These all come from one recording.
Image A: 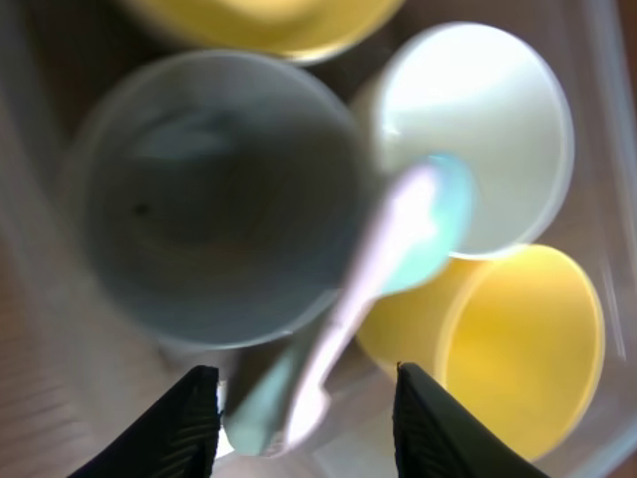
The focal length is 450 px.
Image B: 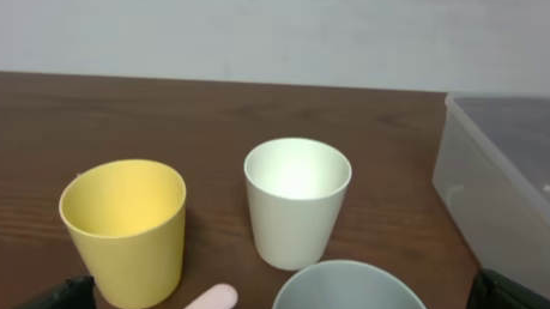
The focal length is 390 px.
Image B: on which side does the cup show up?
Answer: left
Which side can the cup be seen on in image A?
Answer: left
